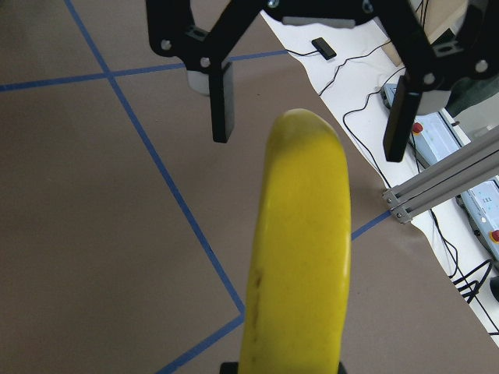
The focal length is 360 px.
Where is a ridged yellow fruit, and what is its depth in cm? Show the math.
Position in the image: (297, 296)
Endpoints: (254, 239), (349, 250)
Span in the image = √((349 - 254)² + (250 - 239)²) = 96 px
Real span ≈ 3.2 cm
Depth = focal length · real span / span in the image = 360 · 3.2 / 96 = 12.0 cm
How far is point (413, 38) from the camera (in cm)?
14.5
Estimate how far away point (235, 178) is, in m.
0.555
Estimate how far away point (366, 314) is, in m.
0.543
